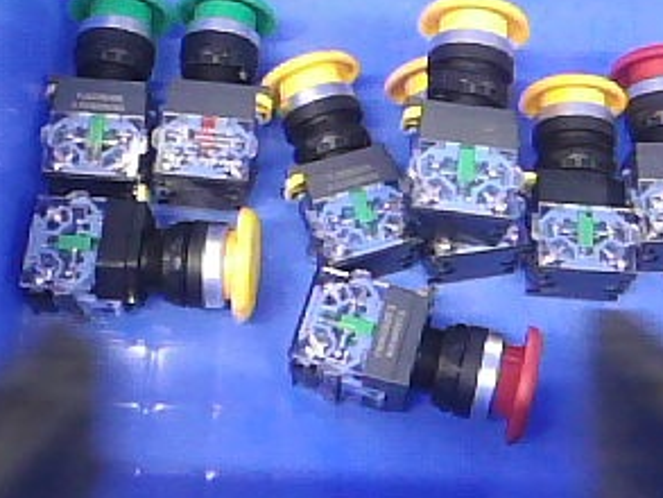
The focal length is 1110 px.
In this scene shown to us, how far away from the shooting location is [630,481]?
0.341 feet

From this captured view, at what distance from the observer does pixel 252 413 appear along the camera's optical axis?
0.38 metres

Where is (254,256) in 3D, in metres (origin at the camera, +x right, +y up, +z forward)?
(-0.025, -0.002, 0.366)

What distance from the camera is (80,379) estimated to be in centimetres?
10.7

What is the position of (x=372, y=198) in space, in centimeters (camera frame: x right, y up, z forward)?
(1.4, 1.7, 37.6)

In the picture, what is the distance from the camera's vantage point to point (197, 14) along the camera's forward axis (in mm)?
402

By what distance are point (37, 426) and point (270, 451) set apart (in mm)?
276

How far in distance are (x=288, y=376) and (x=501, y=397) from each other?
73 millimetres

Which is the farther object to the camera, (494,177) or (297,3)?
(297,3)

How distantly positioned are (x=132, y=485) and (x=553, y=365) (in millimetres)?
145

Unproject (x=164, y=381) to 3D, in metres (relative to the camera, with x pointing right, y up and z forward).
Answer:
(-0.056, -0.044, 0.378)

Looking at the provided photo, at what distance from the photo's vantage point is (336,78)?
1.288 ft

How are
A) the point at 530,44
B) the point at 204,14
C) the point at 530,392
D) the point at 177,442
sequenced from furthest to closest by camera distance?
1. the point at 530,44
2. the point at 204,14
3. the point at 177,442
4. the point at 530,392

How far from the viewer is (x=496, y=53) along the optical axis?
0.36 metres

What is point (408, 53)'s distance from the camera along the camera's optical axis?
43.2cm

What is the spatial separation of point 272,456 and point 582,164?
5.68 inches

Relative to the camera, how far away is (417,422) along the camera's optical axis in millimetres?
376

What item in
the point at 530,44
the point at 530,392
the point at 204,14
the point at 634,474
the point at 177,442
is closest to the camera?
the point at 634,474

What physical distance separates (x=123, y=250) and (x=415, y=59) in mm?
122

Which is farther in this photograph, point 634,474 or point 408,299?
point 408,299

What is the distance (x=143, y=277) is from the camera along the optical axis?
36.9 centimetres

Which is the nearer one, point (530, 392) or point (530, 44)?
point (530, 392)

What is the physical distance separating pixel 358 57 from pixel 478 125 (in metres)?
0.09
